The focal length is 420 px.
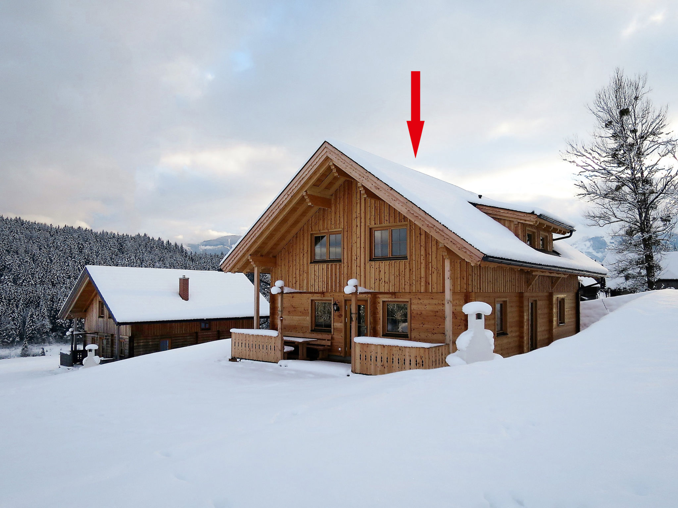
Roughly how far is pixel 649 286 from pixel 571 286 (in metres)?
6.37

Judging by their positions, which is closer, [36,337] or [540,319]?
[540,319]

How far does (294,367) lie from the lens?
13.9 meters

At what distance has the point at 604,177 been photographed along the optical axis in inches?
973

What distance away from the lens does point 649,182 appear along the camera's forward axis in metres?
23.6

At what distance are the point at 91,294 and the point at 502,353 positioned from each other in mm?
28953

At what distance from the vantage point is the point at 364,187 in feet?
46.3

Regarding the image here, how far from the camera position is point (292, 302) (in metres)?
17.0

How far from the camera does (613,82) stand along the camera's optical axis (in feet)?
80.5

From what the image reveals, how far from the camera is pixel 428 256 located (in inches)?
516

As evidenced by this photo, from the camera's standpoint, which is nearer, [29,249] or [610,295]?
[610,295]

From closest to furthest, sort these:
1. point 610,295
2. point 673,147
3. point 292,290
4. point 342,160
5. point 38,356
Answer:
1. point 342,160
2. point 292,290
3. point 673,147
4. point 610,295
5. point 38,356

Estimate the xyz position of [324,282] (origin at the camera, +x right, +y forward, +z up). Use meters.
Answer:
(-0.53, 15.49, -1.06)

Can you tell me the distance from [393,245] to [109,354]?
24.1m

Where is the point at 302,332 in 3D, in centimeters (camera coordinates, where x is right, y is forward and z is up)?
(-142, 1652, -306)

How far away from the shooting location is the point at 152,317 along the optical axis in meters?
27.1

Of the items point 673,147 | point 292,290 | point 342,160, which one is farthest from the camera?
point 673,147

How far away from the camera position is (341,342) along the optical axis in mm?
15383

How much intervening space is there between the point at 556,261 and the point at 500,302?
3363mm

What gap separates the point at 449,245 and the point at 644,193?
748 inches

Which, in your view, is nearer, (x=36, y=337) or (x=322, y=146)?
(x=322, y=146)

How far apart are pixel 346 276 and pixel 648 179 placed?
1970cm

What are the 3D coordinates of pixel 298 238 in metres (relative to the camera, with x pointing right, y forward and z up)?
(-1.59, 16.45, 0.61)
